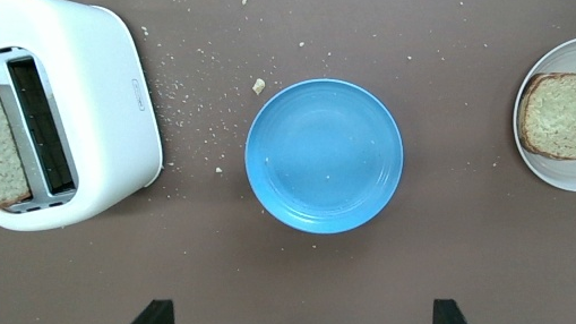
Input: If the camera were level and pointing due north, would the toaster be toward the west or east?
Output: West
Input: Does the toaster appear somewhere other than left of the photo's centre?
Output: No
